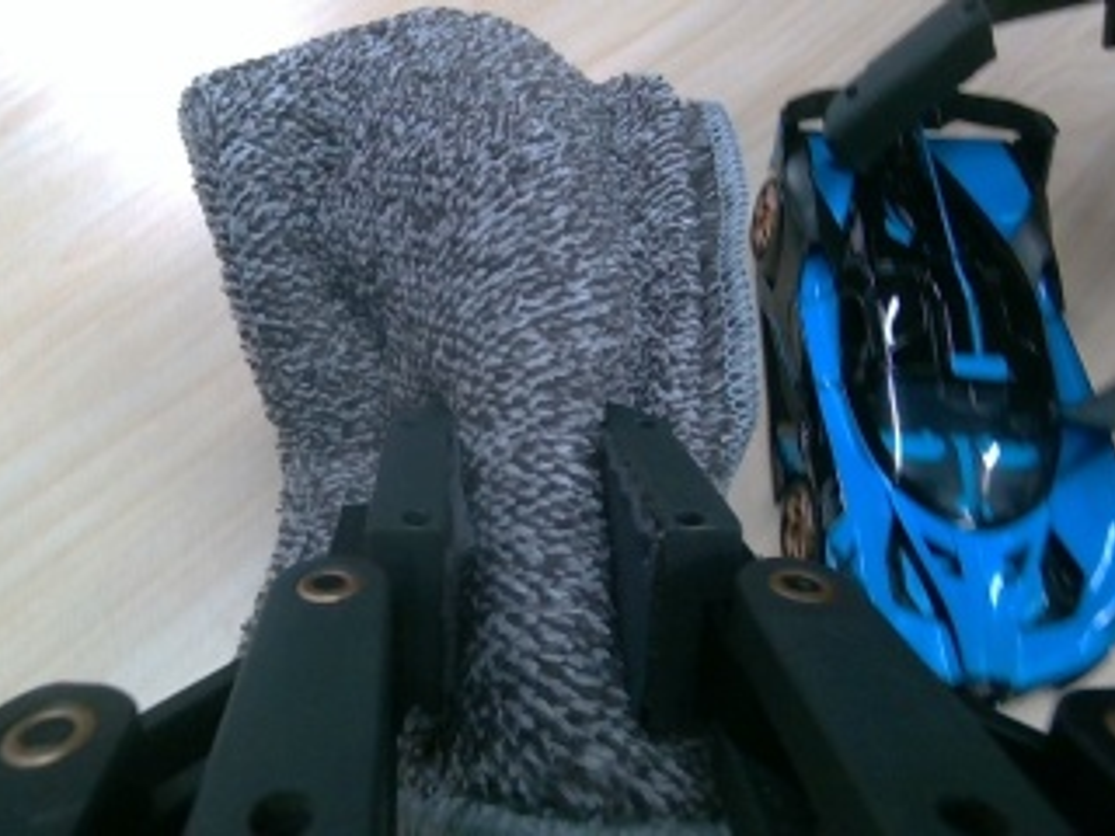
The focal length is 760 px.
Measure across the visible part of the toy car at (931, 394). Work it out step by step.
Physical size ≈ 12.7 cm
Edge pixels: (873, 162), (1006, 693)
Size in the image = √((1006 - 873)² + (693 - 162)²) = 547 px
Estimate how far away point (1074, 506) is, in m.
0.152
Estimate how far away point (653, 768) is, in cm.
7.6
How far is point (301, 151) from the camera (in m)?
0.100
